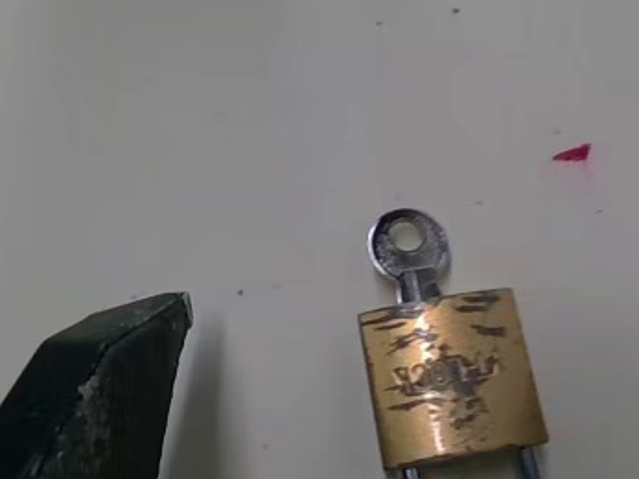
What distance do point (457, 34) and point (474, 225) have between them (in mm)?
41

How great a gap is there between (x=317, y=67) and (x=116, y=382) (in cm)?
7.7

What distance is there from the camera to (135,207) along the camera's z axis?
0.414 feet

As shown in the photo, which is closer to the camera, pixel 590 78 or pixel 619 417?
pixel 619 417

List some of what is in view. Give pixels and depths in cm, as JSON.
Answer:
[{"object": "brass padlock", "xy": [450, 376], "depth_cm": 10.0}, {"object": "key", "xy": [406, 240], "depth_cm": 11.7}]

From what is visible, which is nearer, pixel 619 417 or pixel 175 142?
pixel 619 417

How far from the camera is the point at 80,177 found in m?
0.130

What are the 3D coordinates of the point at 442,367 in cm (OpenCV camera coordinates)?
(1.7, 1.8, 10.1)

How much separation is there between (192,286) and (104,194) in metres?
0.024

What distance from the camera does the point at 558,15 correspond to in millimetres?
136

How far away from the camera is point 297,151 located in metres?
0.128

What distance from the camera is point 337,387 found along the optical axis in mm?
109

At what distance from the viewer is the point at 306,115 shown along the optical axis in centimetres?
13.1

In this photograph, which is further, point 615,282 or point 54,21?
point 54,21

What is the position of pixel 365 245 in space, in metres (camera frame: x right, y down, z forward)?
(0.008, 0.001, 0.119)

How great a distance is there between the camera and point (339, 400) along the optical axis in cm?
10.9

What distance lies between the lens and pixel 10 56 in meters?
0.144

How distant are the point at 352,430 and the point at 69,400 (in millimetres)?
48
